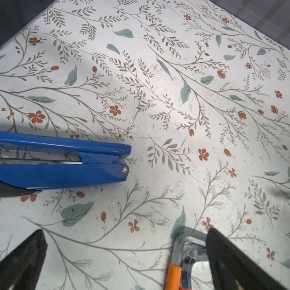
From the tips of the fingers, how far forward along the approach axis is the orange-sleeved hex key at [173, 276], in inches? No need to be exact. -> 1
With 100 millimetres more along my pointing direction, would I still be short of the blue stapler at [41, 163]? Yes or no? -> no
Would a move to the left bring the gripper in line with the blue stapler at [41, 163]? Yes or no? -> yes
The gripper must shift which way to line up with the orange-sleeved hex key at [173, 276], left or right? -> right
